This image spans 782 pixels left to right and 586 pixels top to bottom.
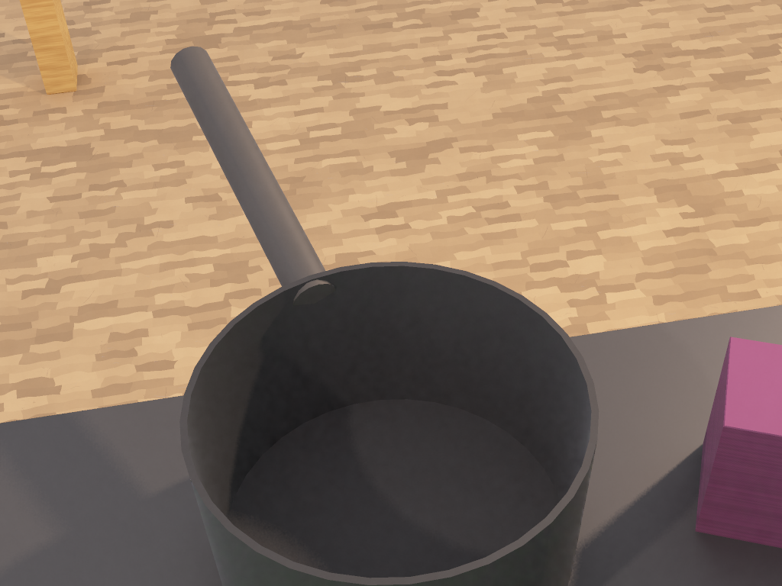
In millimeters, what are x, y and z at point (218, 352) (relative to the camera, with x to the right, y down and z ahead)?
(-75, 26, 496)

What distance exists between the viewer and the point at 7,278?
6.135ft

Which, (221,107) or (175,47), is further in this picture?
(175,47)

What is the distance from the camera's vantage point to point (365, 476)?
0.552 m

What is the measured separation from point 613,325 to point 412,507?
125.7 cm

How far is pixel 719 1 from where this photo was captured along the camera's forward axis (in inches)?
95.28

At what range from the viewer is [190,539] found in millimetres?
534

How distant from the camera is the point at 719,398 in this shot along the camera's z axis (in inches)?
20.17

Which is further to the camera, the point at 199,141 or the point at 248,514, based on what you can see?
the point at 199,141

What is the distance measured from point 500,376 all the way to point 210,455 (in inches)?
5.61

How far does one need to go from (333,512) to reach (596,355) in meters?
0.169

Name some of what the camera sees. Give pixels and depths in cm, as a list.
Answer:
- pot (379, 411): 58.1 cm

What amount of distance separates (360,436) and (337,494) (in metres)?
0.037

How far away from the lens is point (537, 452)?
0.552 meters

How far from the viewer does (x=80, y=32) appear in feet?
7.923

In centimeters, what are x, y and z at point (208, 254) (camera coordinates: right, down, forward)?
(-30.3, -6.4, 189.7)

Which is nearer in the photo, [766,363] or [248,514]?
[766,363]

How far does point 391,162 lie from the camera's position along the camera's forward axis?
2.059 m
